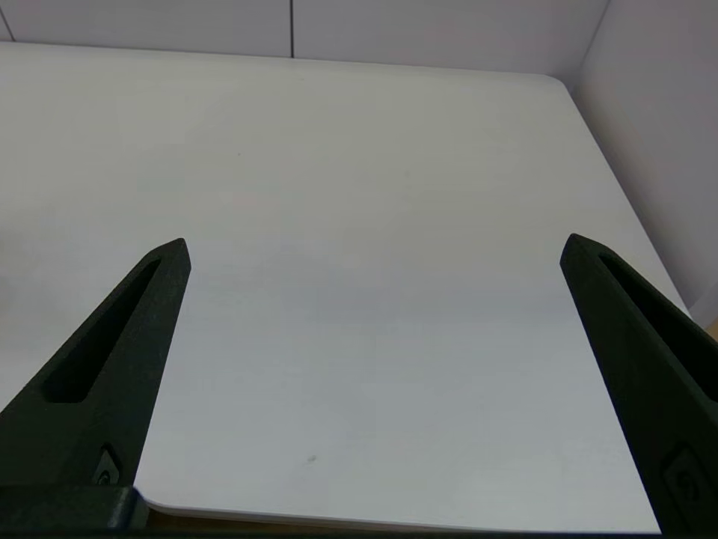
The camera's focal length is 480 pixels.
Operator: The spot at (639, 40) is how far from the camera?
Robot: 540 mm.
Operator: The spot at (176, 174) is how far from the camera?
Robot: 461 mm.
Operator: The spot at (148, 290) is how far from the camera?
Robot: 99 mm.
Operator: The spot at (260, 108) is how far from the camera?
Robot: 566 mm.
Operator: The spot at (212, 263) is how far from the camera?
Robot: 380 mm.
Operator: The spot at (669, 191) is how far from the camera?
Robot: 468 mm.
